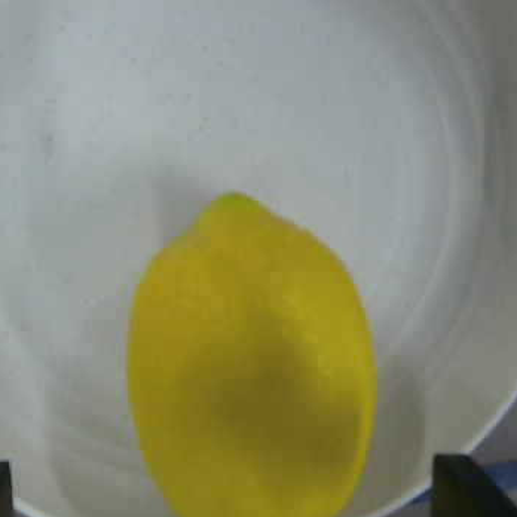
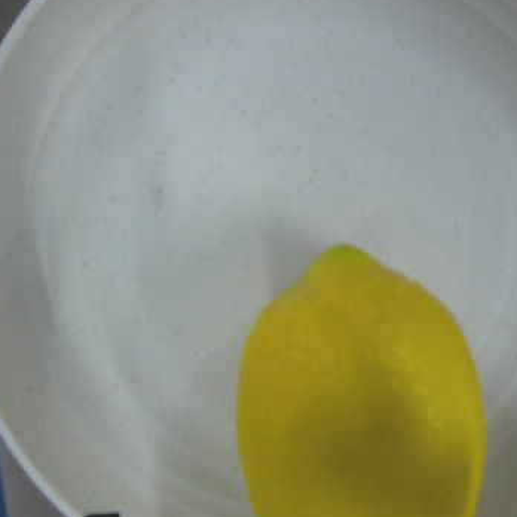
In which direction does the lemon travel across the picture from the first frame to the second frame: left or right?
Right.
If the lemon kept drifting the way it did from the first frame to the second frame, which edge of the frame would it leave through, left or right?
Right.
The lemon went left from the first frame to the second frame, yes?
No.
